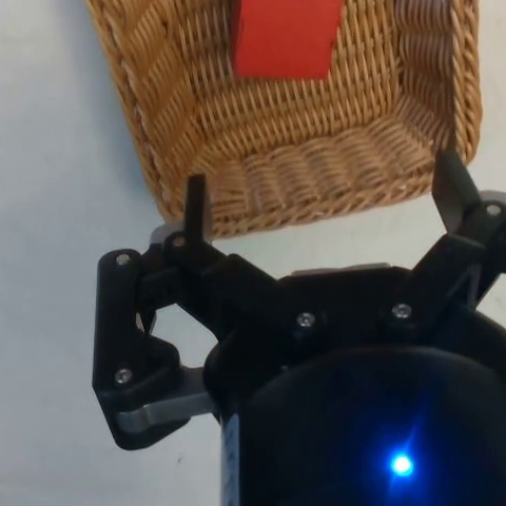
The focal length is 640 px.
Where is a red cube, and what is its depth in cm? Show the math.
Pixel: (285, 37)
Endpoints: (233, 39), (335, 39)
Apparent size = 335 - 233 = 102 px
Actual size ≈ 5.1 cm
Distance from the camera = focal length * actual size / apparent size = 640 * 5.1 / 102 = 32.0 cm
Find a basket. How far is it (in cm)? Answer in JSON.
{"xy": [289, 152], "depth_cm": 41.7}
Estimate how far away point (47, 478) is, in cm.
65.6
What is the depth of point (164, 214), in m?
0.389
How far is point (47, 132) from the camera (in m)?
0.418
